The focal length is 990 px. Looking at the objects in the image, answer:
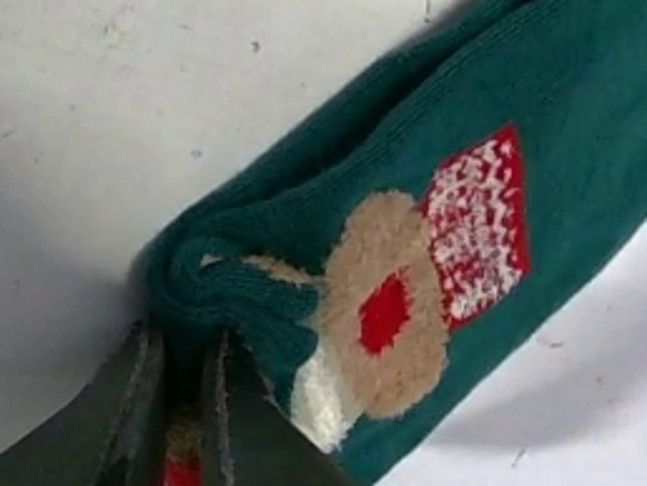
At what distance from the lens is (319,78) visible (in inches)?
5.95

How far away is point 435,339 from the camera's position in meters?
0.180

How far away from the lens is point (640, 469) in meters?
0.343

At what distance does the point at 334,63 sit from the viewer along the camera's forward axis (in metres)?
0.152

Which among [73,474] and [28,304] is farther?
[28,304]

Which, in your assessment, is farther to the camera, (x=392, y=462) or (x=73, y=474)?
(x=392, y=462)

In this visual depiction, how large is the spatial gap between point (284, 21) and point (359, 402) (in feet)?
0.227

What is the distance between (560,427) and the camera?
0.914 feet

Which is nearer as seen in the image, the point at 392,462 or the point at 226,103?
the point at 226,103

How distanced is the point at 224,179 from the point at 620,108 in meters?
0.083

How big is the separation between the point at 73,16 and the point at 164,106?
0.020m

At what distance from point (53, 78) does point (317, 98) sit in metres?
0.047

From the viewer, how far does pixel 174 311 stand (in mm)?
142

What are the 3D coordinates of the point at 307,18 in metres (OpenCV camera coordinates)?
(-0.003, -0.033, 0.144)

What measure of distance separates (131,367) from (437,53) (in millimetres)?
74

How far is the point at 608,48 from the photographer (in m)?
0.178

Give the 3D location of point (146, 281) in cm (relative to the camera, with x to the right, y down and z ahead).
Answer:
(-2.6, 0.6, 14.3)

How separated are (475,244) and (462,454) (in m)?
0.087

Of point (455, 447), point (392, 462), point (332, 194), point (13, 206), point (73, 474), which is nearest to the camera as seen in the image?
point (73, 474)

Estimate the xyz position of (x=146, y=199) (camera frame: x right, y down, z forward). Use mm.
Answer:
(-25, -6, 138)

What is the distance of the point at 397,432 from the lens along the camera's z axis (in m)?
0.189

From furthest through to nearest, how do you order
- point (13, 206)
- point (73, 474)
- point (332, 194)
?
point (332, 194), point (13, 206), point (73, 474)

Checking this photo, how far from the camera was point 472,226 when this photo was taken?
0.568ft
